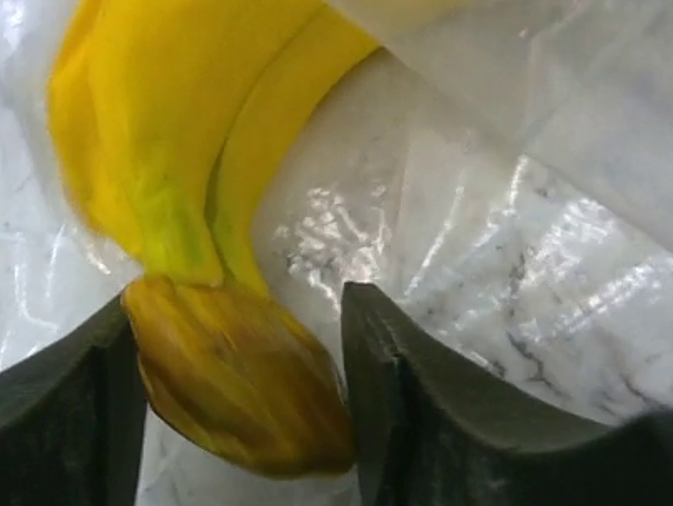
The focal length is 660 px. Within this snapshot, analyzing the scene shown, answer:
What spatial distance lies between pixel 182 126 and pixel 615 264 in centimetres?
9.5

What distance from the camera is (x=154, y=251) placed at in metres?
0.14

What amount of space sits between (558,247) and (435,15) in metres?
0.07

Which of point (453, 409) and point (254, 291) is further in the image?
point (254, 291)

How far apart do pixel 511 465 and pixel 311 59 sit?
0.432 feet

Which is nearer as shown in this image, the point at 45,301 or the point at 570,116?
the point at 570,116

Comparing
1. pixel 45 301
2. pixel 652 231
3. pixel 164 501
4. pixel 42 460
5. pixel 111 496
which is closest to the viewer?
pixel 42 460

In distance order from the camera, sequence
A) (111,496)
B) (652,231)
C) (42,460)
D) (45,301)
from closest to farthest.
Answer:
(42,460)
(111,496)
(652,231)
(45,301)

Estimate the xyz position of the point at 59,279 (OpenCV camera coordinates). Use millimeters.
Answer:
(-88, 9, 202)

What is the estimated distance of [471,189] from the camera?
156 millimetres

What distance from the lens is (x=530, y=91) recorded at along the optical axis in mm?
158

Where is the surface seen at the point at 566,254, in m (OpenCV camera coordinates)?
(0.048, 0.000, 0.142)

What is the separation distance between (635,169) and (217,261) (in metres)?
0.09

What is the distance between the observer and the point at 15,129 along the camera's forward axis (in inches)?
9.44

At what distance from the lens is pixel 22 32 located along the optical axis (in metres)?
0.26

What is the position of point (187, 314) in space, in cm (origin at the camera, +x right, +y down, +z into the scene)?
(-3.0, 1.2, 12.9)

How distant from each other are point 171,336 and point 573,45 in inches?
4.49

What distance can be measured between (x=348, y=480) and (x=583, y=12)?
122 millimetres

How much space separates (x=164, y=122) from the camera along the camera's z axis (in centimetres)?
14.0

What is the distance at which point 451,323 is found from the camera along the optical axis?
14.7cm

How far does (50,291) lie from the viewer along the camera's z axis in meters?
0.20

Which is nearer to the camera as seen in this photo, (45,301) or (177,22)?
(177,22)

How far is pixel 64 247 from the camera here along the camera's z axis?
20.6 centimetres
